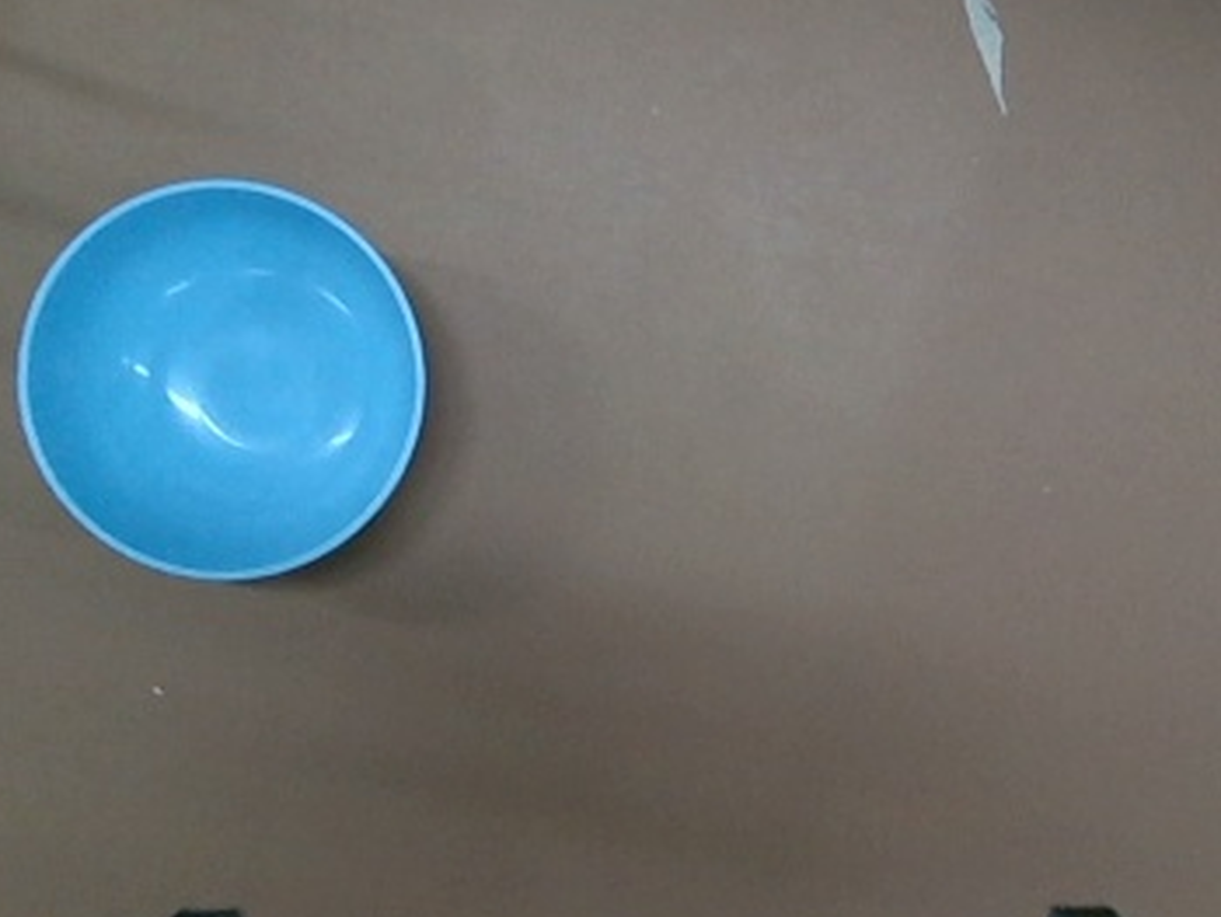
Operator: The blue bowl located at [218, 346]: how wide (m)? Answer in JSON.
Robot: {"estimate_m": 0.136}
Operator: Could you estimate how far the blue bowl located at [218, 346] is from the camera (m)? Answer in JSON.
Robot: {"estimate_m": 0.497}
